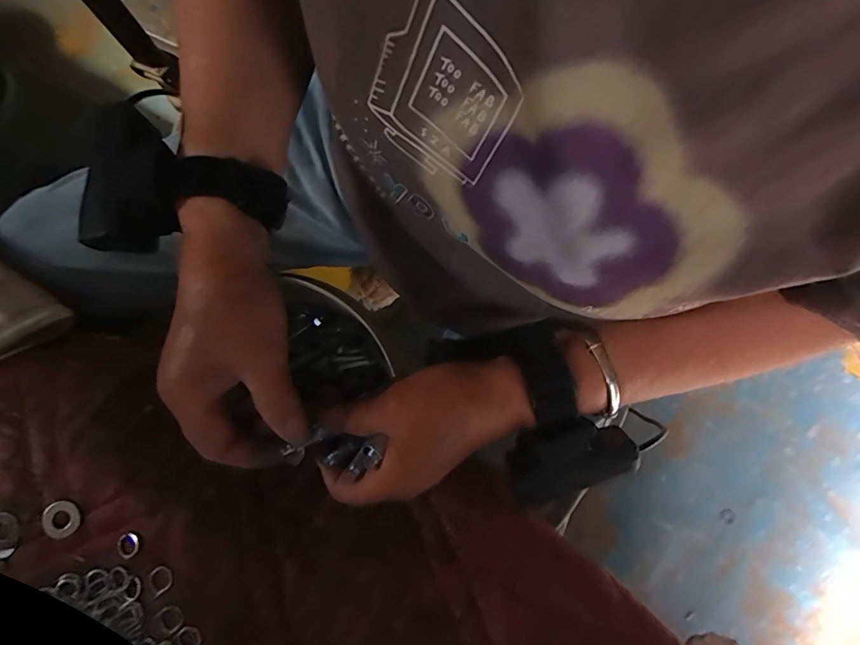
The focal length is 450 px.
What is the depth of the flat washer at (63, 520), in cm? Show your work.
Opposite edges: (40, 520), (81, 520)
Physical size ≈ 2.4 cm
Size in the image = 81 - 40 = 41 px
Distance from the camera = focal length × physical size / size in the image = 450 × 2.4 / 41 = 26.3 cm
